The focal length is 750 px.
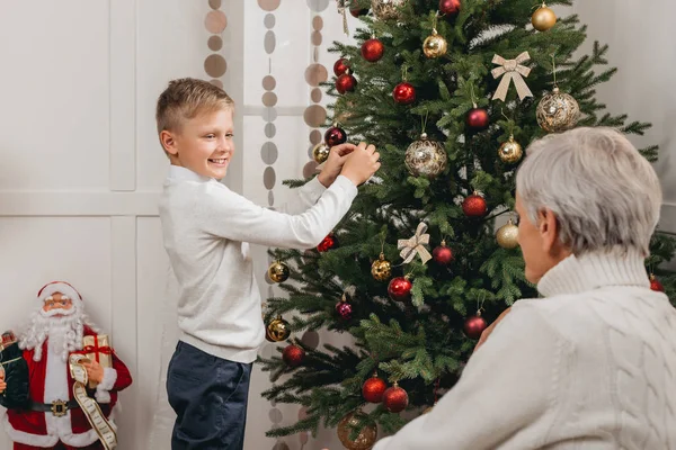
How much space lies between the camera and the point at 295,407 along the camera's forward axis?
10.4 ft

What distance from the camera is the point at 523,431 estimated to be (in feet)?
3.53

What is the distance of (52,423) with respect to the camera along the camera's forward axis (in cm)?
273

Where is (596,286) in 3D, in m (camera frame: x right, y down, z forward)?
(0.40, 0.09, 1.14)

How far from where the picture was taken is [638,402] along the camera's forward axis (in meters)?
1.08

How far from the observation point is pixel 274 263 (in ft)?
8.16

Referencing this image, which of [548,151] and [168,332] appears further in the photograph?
[168,332]

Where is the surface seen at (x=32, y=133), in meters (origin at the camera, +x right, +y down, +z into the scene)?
(-1.21, -0.36, 2.96)

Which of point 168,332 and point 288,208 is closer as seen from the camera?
point 288,208

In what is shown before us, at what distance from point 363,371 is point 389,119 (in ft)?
2.46

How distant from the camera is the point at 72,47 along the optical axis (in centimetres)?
298

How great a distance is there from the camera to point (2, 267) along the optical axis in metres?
2.95

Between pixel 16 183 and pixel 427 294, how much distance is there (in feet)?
5.86

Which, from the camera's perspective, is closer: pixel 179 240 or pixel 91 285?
pixel 179 240

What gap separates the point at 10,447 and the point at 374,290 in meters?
1.65

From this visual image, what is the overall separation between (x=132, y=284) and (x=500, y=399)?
2.28 m

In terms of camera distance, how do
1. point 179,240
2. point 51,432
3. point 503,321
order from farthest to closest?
1. point 51,432
2. point 179,240
3. point 503,321

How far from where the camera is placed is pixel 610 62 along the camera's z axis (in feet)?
9.41

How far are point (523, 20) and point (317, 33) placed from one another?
105cm

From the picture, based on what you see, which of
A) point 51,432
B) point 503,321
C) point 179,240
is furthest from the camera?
point 51,432

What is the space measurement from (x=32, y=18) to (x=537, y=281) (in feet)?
8.03

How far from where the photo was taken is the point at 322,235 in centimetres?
195

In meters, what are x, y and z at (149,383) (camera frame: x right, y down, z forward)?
(-0.79, 0.66, 3.11)
